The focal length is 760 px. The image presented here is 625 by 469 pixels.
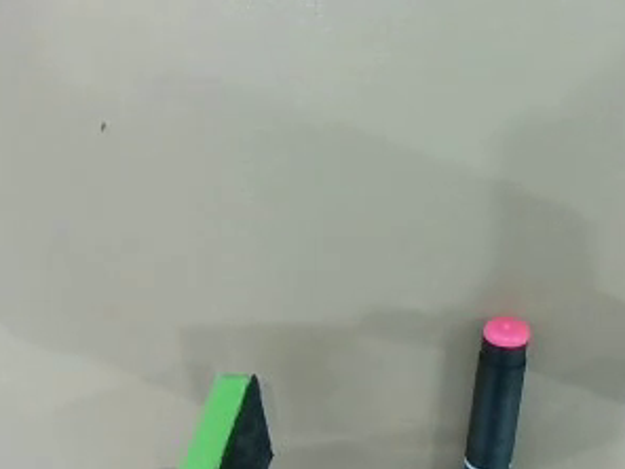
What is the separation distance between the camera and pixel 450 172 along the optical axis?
0.139m

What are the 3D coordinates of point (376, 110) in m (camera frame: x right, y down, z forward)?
(0.011, -0.022, 0.136)

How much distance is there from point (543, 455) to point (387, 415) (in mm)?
37

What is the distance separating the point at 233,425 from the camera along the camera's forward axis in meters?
0.128

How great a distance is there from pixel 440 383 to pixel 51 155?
0.094 meters

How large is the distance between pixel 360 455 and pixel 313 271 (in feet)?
0.158

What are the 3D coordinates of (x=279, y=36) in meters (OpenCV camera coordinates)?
(-0.006, -0.035, 0.134)

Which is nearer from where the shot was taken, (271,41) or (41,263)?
(271,41)

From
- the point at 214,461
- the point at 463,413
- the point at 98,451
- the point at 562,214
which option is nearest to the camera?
the point at 214,461

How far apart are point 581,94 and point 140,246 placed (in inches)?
3.65

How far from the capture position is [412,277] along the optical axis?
14.9cm

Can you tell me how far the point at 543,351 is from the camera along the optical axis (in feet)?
0.497

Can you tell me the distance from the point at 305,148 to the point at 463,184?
3.0cm

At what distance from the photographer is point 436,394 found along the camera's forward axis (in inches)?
6.32

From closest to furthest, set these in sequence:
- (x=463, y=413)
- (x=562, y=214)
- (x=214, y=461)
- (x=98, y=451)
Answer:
(x=214, y=461), (x=562, y=214), (x=463, y=413), (x=98, y=451)

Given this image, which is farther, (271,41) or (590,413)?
(590,413)

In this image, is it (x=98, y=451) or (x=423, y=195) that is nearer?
(x=423, y=195)

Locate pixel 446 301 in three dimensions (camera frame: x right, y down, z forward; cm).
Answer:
(2.6, 1.3, 15.0)

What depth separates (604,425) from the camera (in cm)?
15.7

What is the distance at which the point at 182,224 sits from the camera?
154 mm

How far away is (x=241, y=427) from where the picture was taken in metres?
0.131

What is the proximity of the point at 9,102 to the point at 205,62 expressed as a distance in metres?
0.045

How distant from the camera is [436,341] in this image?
0.155m
